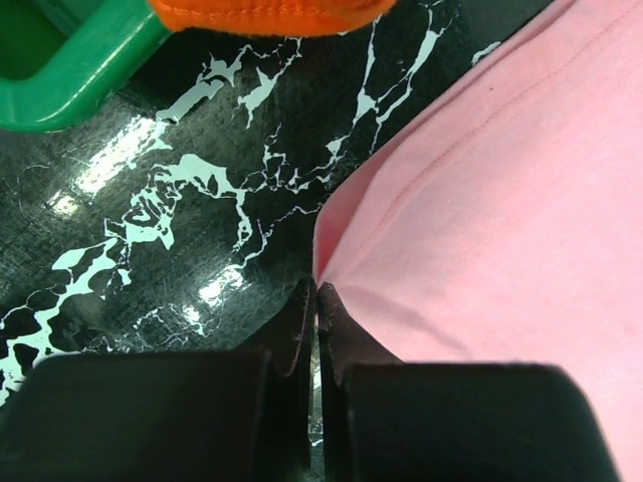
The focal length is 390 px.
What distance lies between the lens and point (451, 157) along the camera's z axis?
166mm

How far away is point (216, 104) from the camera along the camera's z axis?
151 millimetres

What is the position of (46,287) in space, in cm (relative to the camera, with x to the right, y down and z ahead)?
(-11.9, 1.8, 16.6)

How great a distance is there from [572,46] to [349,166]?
0.331ft

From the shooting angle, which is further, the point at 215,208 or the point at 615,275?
the point at 615,275

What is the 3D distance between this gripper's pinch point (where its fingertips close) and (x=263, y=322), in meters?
0.050

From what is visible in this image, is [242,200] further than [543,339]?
No

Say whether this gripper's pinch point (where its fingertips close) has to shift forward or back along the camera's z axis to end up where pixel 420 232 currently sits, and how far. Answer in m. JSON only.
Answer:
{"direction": "forward", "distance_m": 0.028}

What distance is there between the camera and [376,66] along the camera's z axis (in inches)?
6.05

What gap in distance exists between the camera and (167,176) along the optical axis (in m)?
0.158

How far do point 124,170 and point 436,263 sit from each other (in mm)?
141

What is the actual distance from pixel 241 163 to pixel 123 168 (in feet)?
0.153

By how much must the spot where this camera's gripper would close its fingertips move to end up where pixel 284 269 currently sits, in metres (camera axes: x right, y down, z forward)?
(-0.015, -0.008, 0.027)

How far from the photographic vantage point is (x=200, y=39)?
14.3 cm

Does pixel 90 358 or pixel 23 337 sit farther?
pixel 23 337

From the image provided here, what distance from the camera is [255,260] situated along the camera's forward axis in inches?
6.82

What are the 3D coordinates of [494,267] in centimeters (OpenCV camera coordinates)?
(8.3, 1.1, 18.8)

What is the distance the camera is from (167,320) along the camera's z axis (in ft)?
0.583

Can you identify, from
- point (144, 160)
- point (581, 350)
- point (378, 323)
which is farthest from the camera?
point (581, 350)

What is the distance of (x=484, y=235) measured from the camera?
18.1cm

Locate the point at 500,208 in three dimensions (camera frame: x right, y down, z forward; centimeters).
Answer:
(8.1, -1.6, 17.7)

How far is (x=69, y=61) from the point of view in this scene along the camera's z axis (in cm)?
8.8

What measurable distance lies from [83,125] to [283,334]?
0.390 ft

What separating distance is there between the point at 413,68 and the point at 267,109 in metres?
0.060

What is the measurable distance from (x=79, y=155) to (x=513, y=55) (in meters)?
0.176

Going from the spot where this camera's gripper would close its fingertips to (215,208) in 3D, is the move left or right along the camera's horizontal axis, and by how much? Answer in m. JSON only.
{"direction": "left", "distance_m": 0.043}

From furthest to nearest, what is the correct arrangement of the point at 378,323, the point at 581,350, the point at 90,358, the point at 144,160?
the point at 581,350 > the point at 378,323 > the point at 144,160 > the point at 90,358
